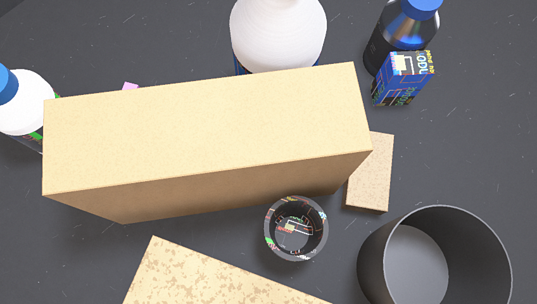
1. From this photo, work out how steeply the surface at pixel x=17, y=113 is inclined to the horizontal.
58 deg.
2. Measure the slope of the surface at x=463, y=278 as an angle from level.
88 deg.
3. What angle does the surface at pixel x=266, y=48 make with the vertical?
29 deg.
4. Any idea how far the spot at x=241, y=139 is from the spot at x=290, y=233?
14.4 cm.
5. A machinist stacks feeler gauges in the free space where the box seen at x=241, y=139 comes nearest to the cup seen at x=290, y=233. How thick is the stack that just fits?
0.6 cm.
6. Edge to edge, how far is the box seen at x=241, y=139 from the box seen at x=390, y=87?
6.0 cm.
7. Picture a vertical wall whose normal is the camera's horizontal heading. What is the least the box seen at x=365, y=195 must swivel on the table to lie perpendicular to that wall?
6 deg.
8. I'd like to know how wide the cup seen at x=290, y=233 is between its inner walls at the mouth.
4.2 cm.
